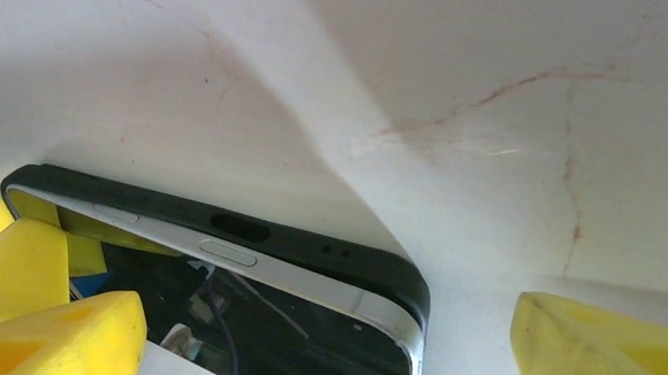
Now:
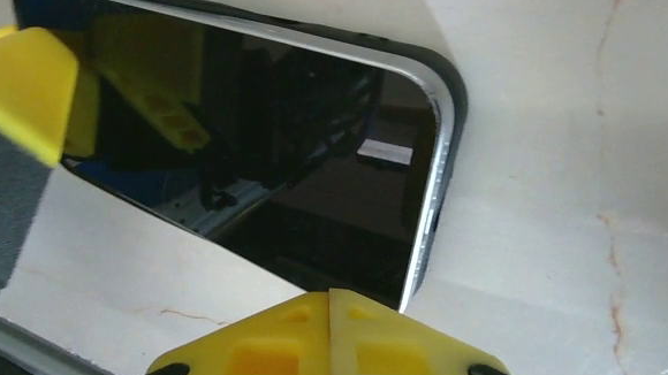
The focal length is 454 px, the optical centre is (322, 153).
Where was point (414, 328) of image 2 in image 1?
on the gripper
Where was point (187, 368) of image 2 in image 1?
on the gripper
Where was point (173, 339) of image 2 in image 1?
out of view
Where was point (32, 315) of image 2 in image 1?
out of view
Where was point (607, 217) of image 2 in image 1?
out of view
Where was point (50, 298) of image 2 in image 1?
out of view
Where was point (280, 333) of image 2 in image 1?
on the gripper
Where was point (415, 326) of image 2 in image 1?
on the gripper
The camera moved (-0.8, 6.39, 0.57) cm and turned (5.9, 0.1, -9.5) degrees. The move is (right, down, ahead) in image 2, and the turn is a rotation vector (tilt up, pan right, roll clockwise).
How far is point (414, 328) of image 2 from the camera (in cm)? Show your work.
In image 1: it moves with the camera, so can't triangulate
Depth ≈ 7.5 cm
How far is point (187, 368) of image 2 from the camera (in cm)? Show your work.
In image 1: it moves with the camera, so can't triangulate
Depth ≈ 6.3 cm
